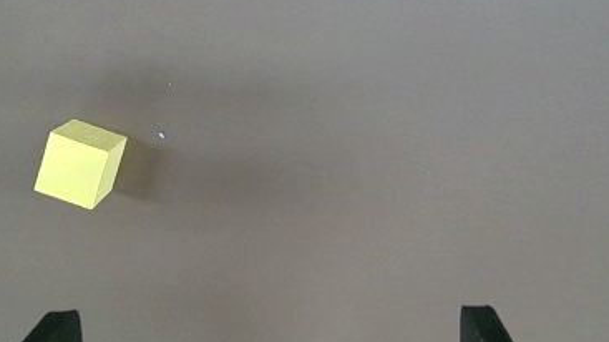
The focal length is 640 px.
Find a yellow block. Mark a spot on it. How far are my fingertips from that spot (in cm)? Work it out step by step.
Where the fingertips would meet: pixel (272, 319), depth ~ 16.4 cm
Yellow block: pixel (80, 165), depth ~ 61.4 cm
Ahead = object depth - fingertip depth = 61.4 - 16.4 = 45.0 cm
Right of the fingertips ~ -21.3 cm
Down from the fingertips ~ 1.6 cm
Distance = sqrt(ahead**2 + right**2 + down**2) = sqrt(45.0**2 + (-21.3)**2 + 1.6**2) = 49.8 cm
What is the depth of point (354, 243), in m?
0.682
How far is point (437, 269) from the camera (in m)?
0.684
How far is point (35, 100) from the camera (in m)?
0.668
